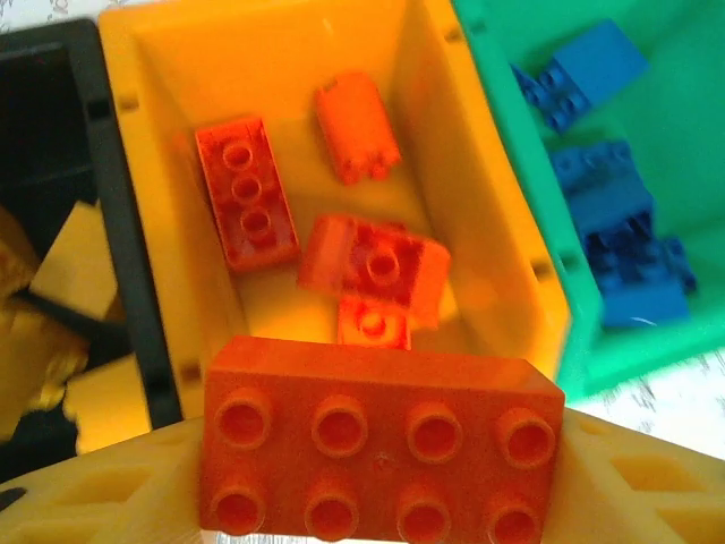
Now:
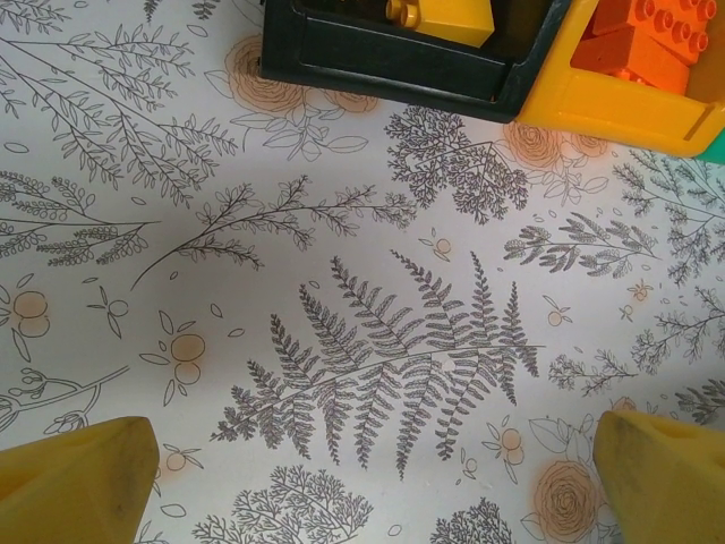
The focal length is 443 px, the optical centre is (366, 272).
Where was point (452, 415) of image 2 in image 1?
out of view
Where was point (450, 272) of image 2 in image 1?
out of view
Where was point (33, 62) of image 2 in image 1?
out of view
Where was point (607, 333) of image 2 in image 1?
out of view
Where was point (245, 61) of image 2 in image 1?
out of view
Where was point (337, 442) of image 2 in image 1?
out of view
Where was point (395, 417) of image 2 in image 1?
out of view
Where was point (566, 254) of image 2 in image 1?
out of view
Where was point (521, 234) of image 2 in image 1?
out of view
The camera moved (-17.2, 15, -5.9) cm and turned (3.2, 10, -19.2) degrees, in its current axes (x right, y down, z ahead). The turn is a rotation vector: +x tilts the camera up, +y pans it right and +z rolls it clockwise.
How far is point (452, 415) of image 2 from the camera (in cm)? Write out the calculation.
Same point in image 1: out of view, so can't triangulate
Depth ≈ 20.7 cm
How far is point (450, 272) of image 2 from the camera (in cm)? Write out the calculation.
Same point in image 1: out of view, so can't triangulate
Depth ≈ 21.9 cm
